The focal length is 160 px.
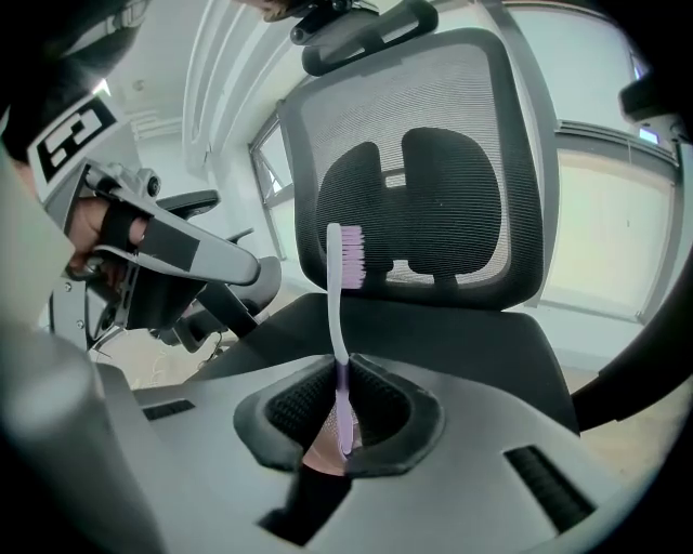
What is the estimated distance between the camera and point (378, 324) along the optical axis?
0.909 feet

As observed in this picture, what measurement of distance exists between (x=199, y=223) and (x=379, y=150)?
3090 millimetres

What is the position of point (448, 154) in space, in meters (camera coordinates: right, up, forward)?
(0.152, 0.174, 0.180)

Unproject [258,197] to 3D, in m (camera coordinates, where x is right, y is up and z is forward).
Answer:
(-1.148, 1.039, 1.939)

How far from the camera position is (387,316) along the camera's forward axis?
0.290 m

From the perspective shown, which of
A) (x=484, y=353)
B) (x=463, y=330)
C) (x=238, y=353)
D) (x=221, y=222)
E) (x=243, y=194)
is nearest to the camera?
(x=484, y=353)

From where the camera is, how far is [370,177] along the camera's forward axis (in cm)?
25.6

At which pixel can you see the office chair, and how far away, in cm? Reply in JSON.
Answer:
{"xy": [432, 163], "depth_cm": 19.7}

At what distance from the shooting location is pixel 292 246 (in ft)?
6.546

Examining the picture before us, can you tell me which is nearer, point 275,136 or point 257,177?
point 275,136

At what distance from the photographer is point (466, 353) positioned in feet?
0.589

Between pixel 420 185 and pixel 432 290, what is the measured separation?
0.586ft

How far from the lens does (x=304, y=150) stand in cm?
32.9

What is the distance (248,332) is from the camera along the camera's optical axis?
314 mm

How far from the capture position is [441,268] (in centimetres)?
24.7

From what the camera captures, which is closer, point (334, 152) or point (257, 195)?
point (334, 152)

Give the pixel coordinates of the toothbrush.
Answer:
(335, 327)

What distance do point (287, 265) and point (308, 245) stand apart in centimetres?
191.6

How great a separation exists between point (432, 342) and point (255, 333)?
0.329 meters
